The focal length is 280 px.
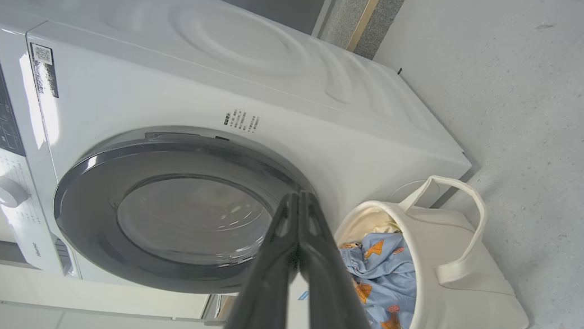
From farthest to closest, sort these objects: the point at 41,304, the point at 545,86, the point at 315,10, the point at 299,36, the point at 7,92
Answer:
1. the point at 41,304
2. the point at 315,10
3. the point at 299,36
4. the point at 545,86
5. the point at 7,92

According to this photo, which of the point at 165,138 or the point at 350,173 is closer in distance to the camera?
the point at 165,138

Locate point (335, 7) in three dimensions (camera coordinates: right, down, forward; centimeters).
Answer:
(17.3, -62.9, 108.9)

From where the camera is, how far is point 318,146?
0.453 meters

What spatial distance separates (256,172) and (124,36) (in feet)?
0.875

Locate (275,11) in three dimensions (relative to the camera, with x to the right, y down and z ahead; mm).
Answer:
(-71, -650, 1162)

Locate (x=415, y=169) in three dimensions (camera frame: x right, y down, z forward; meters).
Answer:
(0.229, 0.009, 0.509)

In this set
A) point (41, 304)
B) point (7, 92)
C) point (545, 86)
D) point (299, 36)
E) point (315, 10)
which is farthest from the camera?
point (41, 304)

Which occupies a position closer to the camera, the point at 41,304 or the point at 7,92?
the point at 7,92

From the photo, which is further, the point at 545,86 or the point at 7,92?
the point at 545,86

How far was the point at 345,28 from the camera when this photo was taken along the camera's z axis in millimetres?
998

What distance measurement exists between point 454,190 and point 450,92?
0.805 feet

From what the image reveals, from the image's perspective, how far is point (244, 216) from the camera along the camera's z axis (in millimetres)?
597

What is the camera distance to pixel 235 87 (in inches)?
15.52

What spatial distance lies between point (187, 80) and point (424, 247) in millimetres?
394

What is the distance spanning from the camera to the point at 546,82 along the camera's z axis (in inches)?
17.89

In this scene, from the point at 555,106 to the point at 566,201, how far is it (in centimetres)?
16.0

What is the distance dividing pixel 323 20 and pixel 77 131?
3.487 ft

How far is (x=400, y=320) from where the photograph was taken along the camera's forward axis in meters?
0.451

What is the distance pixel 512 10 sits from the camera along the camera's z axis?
1.777 ft

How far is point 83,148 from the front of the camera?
0.420 metres

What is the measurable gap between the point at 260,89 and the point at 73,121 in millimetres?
268

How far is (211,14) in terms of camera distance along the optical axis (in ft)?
1.901
